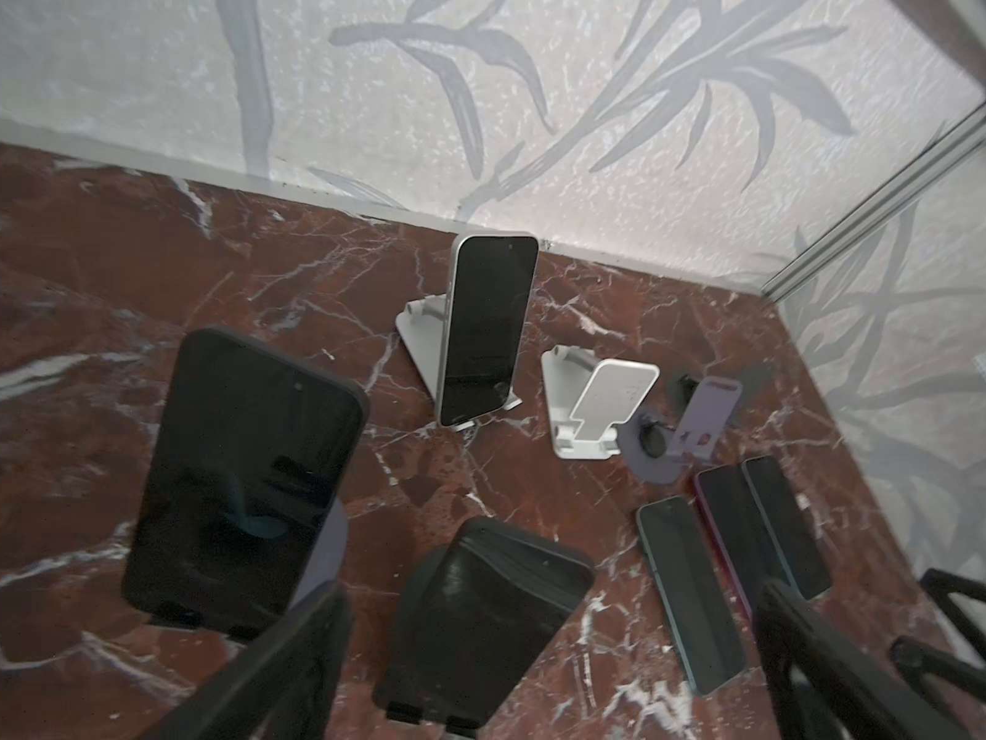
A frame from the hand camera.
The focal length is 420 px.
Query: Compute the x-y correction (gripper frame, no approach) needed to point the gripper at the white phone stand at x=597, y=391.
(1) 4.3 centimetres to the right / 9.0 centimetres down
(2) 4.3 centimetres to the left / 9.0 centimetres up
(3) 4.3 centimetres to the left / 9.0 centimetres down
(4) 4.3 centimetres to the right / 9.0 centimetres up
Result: (1)
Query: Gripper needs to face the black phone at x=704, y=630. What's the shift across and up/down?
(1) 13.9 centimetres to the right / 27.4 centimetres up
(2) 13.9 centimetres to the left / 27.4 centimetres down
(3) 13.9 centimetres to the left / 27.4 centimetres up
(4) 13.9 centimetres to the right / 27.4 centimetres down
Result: (4)
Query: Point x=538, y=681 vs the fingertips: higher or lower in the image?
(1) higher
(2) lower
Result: (2)
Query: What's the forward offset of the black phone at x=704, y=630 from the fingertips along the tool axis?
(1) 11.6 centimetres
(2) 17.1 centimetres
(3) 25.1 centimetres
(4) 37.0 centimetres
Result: (2)
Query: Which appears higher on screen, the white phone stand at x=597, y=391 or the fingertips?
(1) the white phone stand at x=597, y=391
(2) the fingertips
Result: (1)
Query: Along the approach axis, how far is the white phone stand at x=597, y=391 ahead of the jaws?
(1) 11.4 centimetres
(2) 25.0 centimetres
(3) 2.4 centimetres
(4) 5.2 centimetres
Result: (2)
